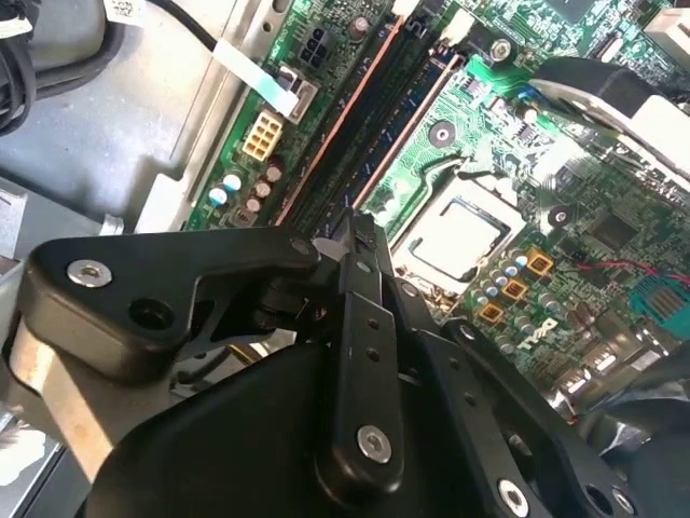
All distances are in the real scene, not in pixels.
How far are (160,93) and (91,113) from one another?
3.6 cm

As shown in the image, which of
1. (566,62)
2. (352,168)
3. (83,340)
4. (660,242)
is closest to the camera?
(83,340)

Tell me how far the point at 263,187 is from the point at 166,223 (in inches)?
2.55

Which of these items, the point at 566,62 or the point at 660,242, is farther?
the point at 660,242

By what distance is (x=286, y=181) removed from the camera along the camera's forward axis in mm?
190

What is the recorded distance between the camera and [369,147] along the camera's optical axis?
17.9 cm

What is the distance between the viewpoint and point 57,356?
0.216ft

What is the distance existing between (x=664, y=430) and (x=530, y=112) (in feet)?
0.478

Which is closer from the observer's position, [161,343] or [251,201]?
[161,343]

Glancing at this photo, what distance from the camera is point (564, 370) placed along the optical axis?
0.863 feet

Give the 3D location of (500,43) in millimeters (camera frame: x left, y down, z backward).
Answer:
(-63, -86, -169)

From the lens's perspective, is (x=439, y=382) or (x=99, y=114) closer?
(x=439, y=382)

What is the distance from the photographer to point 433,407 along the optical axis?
3.19 inches

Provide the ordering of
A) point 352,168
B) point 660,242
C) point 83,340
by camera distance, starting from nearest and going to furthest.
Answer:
point 83,340 → point 352,168 → point 660,242

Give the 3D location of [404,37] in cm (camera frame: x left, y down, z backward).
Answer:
(-2.3, -8.4, -16.1)

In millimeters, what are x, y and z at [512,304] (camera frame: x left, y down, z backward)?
(-94, 26, -238)

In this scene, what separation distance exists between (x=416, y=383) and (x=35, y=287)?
71 mm

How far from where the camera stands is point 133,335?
0.212 ft

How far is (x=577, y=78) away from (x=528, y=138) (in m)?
0.064

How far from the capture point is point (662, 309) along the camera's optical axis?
217 mm

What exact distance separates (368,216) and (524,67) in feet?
0.302

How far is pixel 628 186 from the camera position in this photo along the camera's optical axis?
20.2 cm

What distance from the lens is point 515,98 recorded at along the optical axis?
18.2 cm
